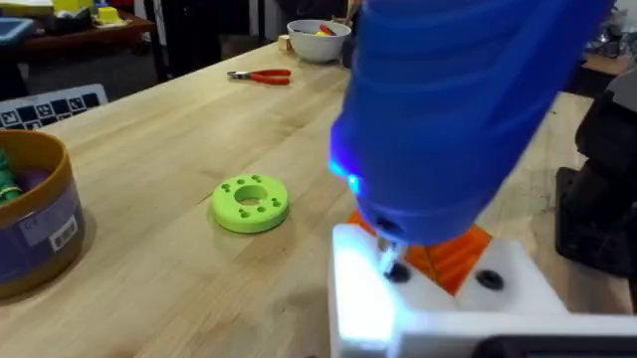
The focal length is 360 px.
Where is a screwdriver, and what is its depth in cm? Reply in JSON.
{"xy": [449, 109], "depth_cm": 8.5}
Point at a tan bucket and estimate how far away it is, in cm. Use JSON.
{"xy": [30, 220], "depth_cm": 28.5}
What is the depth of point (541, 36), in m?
0.073
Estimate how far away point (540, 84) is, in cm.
8.1
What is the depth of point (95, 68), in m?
3.182
